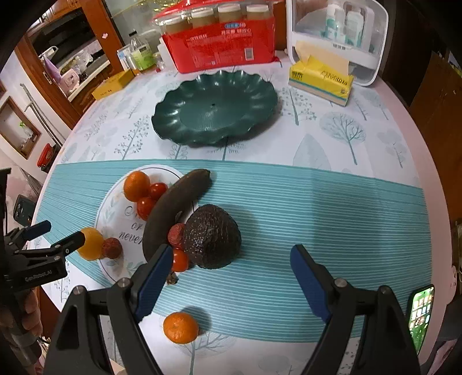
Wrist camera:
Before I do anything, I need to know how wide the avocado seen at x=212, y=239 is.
5.9 centimeters
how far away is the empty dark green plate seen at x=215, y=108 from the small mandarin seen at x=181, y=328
34.3 centimeters
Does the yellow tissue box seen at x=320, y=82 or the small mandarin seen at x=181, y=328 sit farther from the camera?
the yellow tissue box
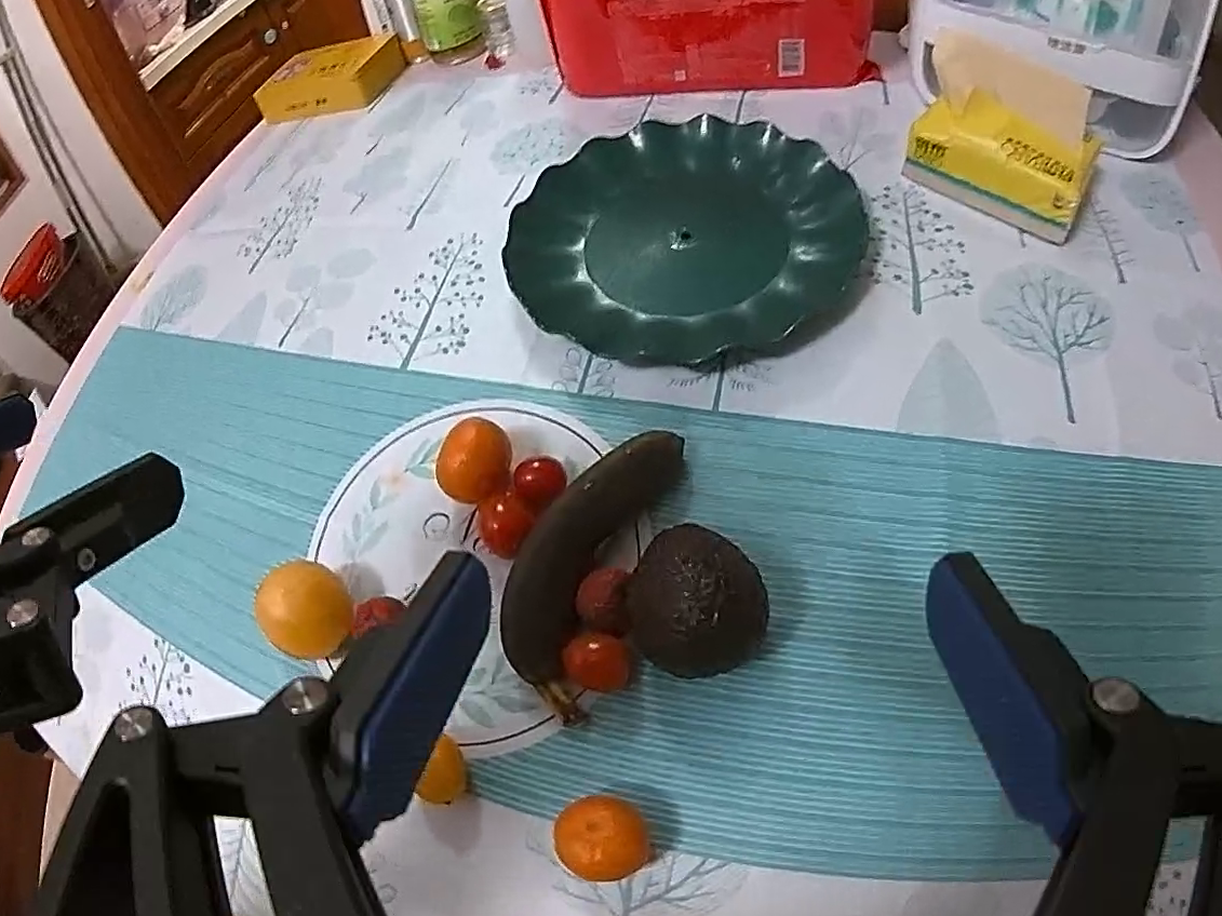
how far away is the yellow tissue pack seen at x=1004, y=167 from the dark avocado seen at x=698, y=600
35.2 centimeters
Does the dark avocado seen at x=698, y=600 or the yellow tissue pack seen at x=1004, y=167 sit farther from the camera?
the yellow tissue pack
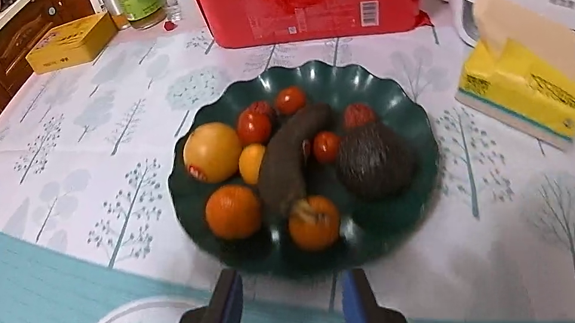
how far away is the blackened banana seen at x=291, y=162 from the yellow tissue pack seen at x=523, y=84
23.2 centimeters
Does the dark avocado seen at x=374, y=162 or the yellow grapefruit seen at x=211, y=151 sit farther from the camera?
the yellow grapefruit
